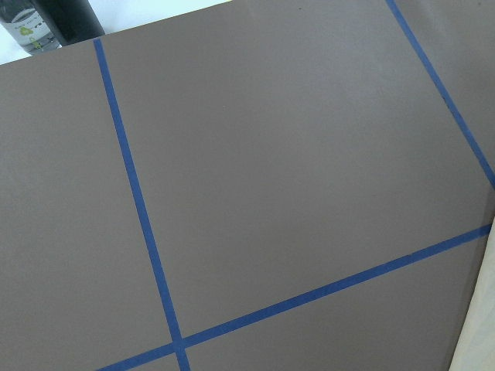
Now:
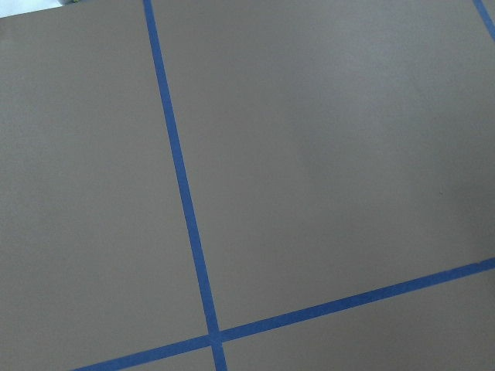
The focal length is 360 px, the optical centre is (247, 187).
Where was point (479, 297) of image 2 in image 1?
[413, 286]
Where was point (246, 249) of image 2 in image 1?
[201, 262]
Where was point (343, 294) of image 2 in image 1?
[291, 295]
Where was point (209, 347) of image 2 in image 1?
[174, 354]
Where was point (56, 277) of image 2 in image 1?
[34, 305]
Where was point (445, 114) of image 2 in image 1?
[374, 123]
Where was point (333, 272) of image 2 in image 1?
[281, 275]
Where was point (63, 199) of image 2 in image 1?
[35, 233]
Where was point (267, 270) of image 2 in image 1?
[222, 280]
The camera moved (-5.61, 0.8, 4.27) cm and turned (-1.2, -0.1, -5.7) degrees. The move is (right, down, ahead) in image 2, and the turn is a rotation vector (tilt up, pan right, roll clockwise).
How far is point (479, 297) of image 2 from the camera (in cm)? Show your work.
Same point in image 1: (413, 286)
Lens distortion: small
Without the rotation = (413, 286) rotated by (1.2, 0.1, 5.7) degrees = (403, 294)
Shift in x = 403 - 479 = -76 px
Pixels from centre = 403 - 247 = 156 px
Depth = (focal length × move right - pixels from centre × move ahead) / shift = (360 × (-5.61) - 156 × 4.27) / (-76) = (-2019.6 - 666.12) / (-76) = -2685.72 / (-76) = 35.3 cm
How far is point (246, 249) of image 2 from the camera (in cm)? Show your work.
Same point in image 1: (201, 262)
Lens distortion: small
Without the rotation = (201, 262) rotated by (1.2, 0.1, 5.7) degrees = (195, 249)
Shift in x = 195 - 246 = -51 px
Pixels from centre = 195 - 247 = -52 px
Depth = (focal length × move right - pixels from centre × move ahead) / shift = (360 × (-5.61) - (-52) × 4.27) / (-51) = (-2019.6 - (-222.04)) / (-51) = -1797.56 / (-51) = 35.2 cm
